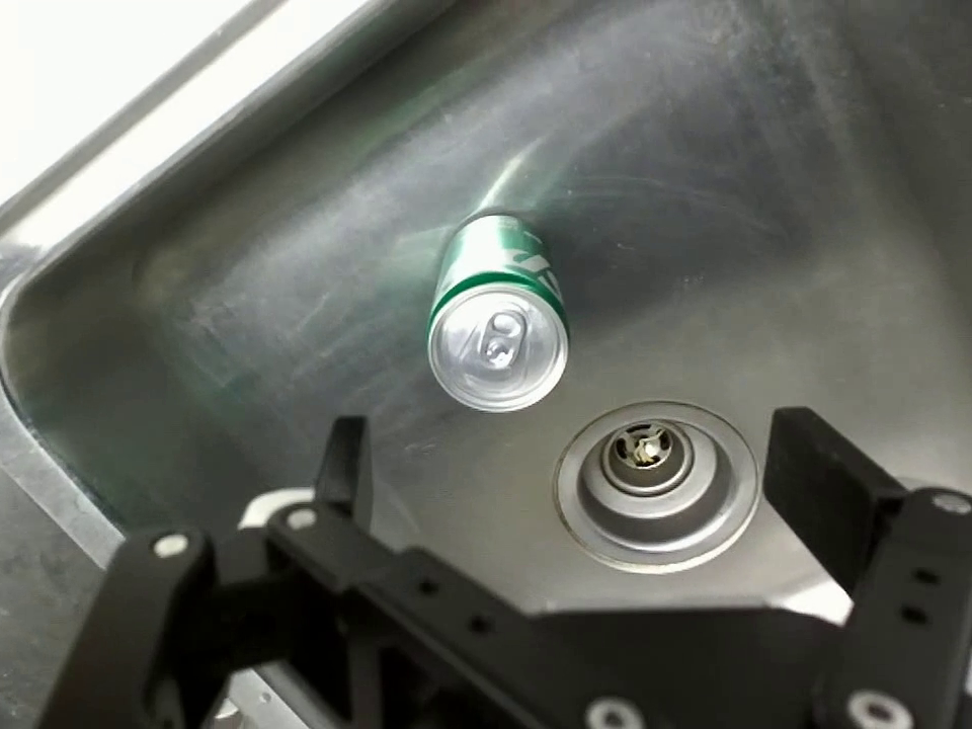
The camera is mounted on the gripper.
left or right: which way does the silver lid go to reach the drain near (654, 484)?

right

Vertical direction only, in the image: which way is the drain from the silver lid, up or down?

down

Can you tell me if the silver lid is narrow enough for a gripper that opens to 10 centimetres? (Y/N)

Y.

If someone dragged the silver lid to the drain, would that drag bring the object closer to the camera or farther from it?

farther

